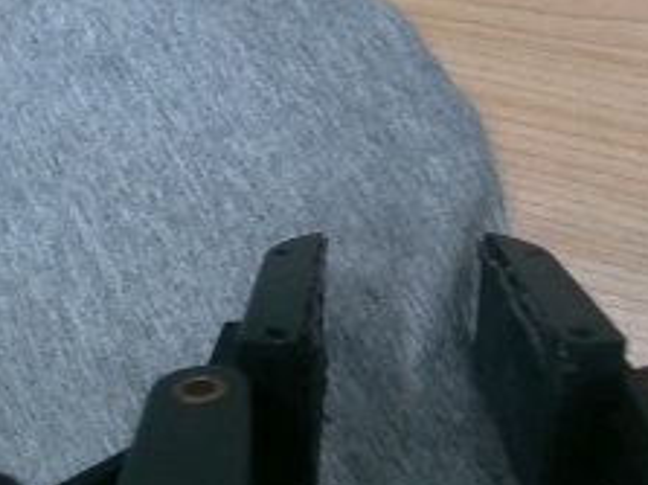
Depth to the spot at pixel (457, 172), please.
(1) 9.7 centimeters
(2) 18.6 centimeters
1
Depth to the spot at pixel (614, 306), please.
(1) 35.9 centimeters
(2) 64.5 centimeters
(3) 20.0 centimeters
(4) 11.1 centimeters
4
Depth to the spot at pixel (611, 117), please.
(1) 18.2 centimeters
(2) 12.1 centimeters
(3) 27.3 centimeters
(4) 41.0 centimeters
2
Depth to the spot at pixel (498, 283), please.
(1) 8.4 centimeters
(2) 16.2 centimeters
1
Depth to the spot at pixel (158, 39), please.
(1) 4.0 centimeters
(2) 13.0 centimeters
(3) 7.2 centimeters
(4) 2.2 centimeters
2
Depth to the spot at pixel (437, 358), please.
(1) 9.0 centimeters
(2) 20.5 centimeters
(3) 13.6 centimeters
1
